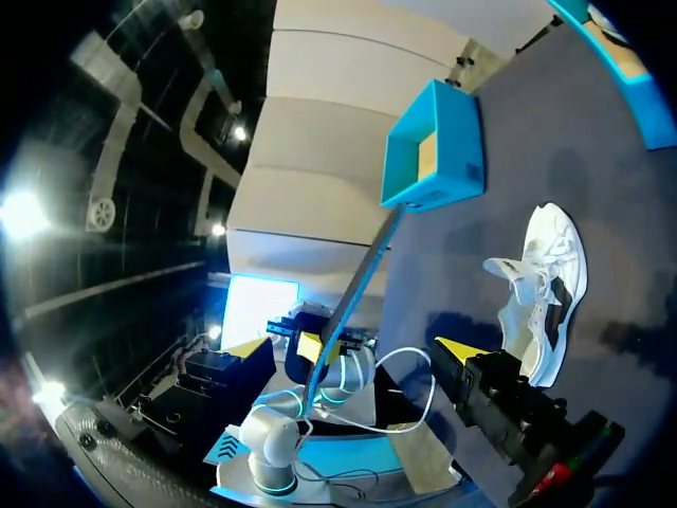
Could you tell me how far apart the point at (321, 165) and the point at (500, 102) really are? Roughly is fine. 1.80 m
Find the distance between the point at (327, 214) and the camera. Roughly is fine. 1.90 m
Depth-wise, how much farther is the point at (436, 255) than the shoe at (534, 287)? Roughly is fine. 0.44 m
